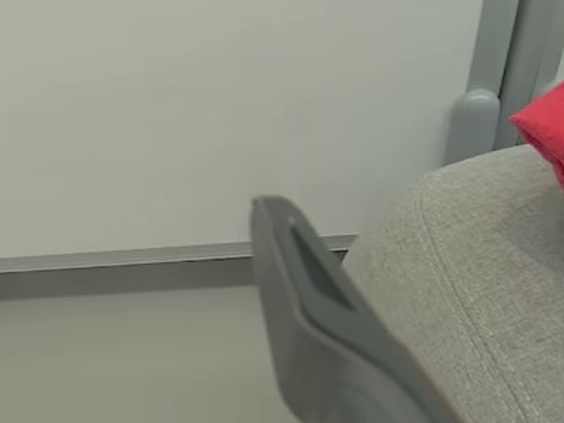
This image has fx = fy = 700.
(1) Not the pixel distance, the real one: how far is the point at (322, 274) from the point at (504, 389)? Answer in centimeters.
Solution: It comes to 23 cm.
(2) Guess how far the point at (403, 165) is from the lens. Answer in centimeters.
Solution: I'd say 72 cm.
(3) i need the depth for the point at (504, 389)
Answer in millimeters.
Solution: The point at (504, 389) sits about 302 mm away.
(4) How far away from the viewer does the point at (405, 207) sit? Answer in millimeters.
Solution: The point at (405, 207) sits about 412 mm away.
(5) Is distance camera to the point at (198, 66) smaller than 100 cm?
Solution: yep
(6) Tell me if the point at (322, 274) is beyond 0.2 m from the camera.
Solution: nope
